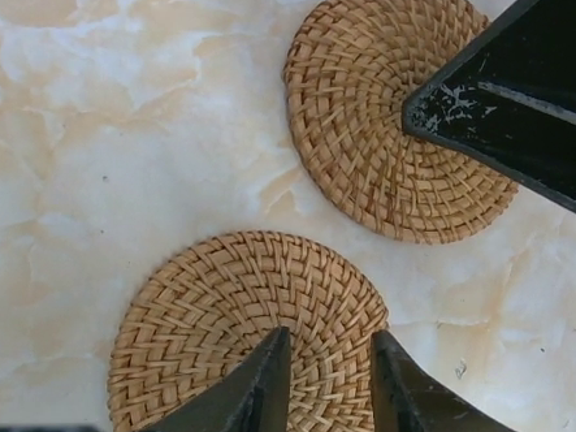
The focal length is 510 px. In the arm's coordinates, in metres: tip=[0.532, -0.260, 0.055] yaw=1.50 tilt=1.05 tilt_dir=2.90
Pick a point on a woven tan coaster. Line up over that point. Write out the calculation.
Woven tan coaster: pixel (382, 35)
Going straight down, the gripper lands at: (309, 346)
Gap right in the image ≈ 0.027 m
Gap up in the image ≈ 0.118 m
Image right, in the arm's axes = (cos(yaw), sin(yaw)) = (cos(1.50), sin(1.50)) = (0.071, 0.997)
Image up, in the arm's axes = (-sin(yaw), cos(yaw)) = (-0.997, 0.071)
Move = gap right × image right + gap up × image up = 0.027 × (0.071, 0.997) + 0.118 × (-0.997, 0.071) = (-0.116, 0.035) m
Goal = tip + move = (0.532, -0.260) + (-0.116, 0.035) = (0.416, -0.225) m
Length of the move = √((-0.116)² + 0.035²) = 0.121 m
Lined up to begin with (within 0.02 m)? 0.121 ≥ 0.02, so no
